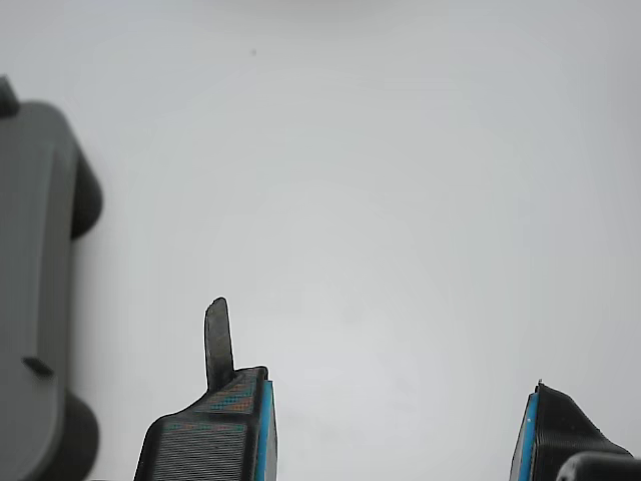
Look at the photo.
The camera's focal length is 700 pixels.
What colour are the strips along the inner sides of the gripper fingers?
Blue.

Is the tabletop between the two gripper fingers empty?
Yes, it's empty.

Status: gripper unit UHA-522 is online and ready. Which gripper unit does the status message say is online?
The status message says unit UHA-522 is online.

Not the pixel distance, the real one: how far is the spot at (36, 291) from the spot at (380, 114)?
From the spot at (36, 291) to the spot at (380, 114) it is 0.197 m.

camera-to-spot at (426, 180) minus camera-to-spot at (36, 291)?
Relative to the spot at (36, 291), the spot at (426, 180) is further back by 0.097 m.

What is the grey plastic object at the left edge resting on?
A plain white surface.

